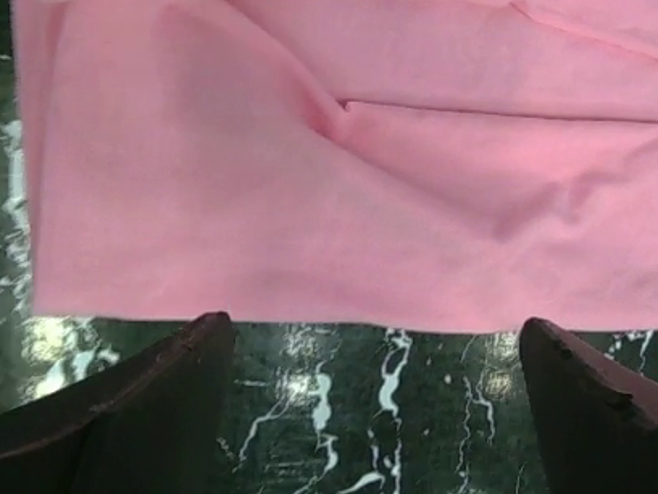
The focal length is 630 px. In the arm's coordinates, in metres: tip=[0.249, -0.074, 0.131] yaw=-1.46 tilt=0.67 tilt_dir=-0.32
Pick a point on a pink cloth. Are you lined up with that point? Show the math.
Pink cloth: at (473, 94)
Spot straight below the gripper: (288, 222)
Error right in the picture ≈ 0.083 m
Error up in the picture ≈ 0.051 m
Picture right, in the arm's axes = (cos(yaw), sin(yaw)) = (cos(-1.46), sin(-1.46)) = (0.111, -0.994)
Picture up, in the arm's axes = (-sin(yaw), cos(yaw)) = (0.994, 0.111)
Move = error right · picture right + error up · picture up = 0.083 · (0.111, -0.994) + 0.051 · (0.994, 0.111) = (0.060, -0.077) m
Target = tip + move = (0.249, -0.074) + (0.060, -0.077) = (0.309, -0.151) m
Length of the move = √(0.060² + (-0.077)²) = 0.098 m
Lined up (within 0.02 m)? 0.098 ≥ 0.02, so no
